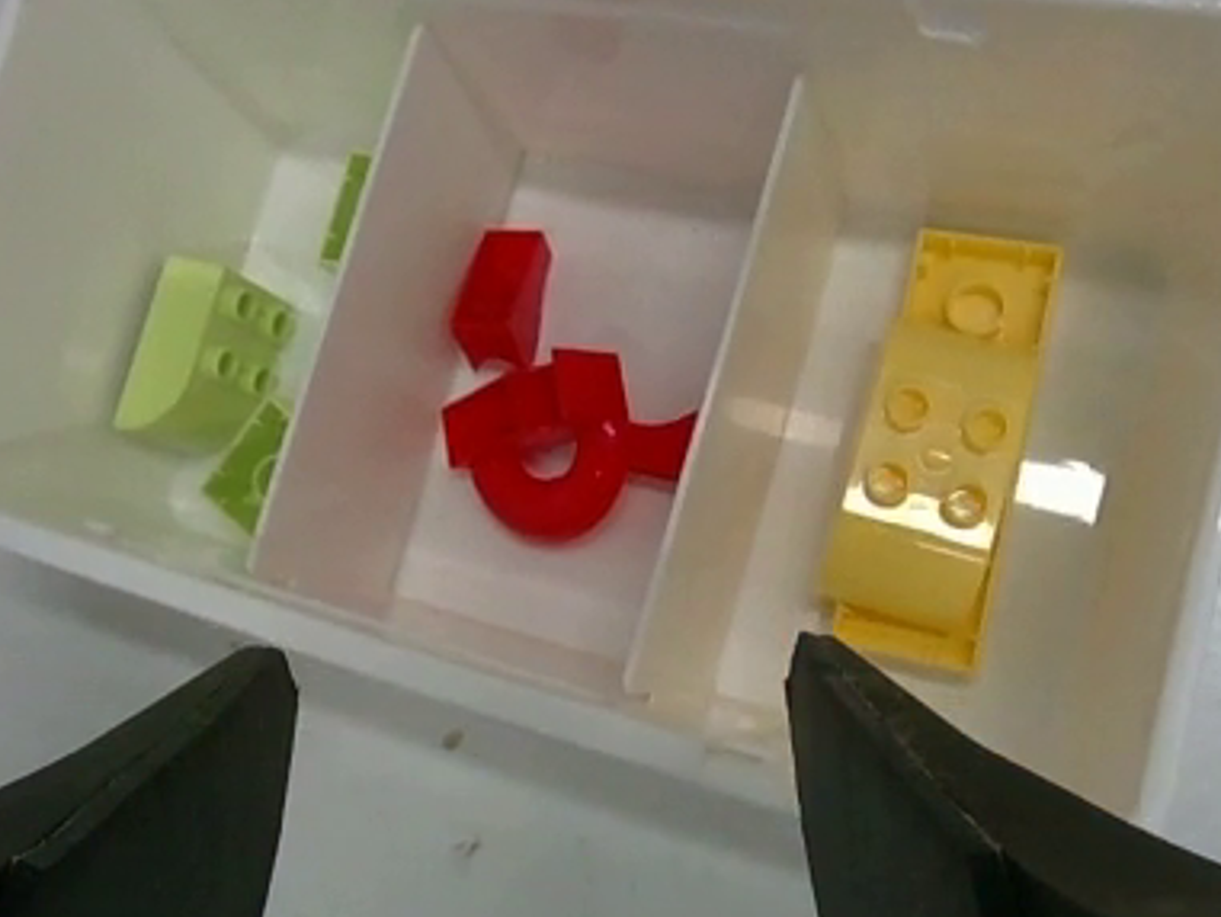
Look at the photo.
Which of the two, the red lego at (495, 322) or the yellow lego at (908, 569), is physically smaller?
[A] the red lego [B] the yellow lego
A
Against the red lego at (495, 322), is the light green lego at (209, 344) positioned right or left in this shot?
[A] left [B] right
A
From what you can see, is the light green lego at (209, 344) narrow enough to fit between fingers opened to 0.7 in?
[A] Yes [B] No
B
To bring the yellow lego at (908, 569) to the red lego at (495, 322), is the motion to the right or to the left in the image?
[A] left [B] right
A
